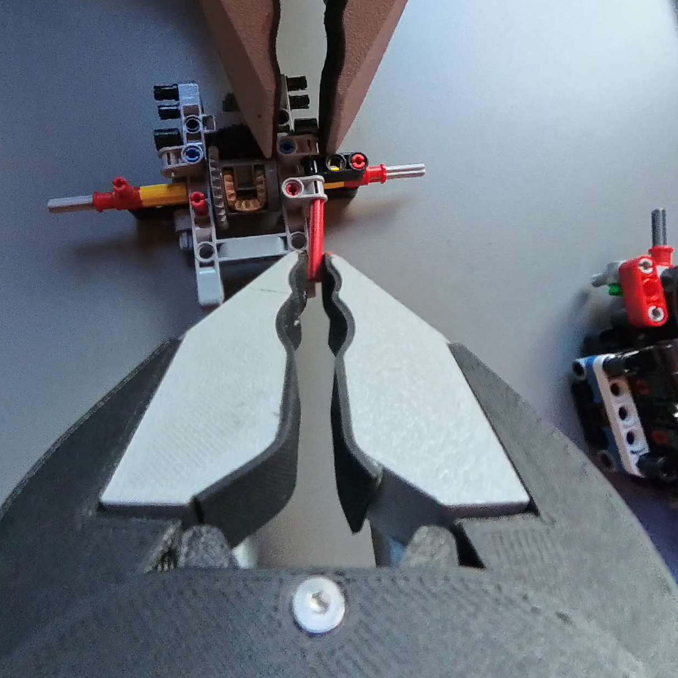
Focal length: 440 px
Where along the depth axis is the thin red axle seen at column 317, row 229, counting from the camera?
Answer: 14.2cm.
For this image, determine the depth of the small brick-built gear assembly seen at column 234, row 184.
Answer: 15.0cm.
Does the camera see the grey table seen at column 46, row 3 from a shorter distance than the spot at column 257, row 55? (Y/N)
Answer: N.
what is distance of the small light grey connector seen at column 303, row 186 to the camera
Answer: 14.6cm.
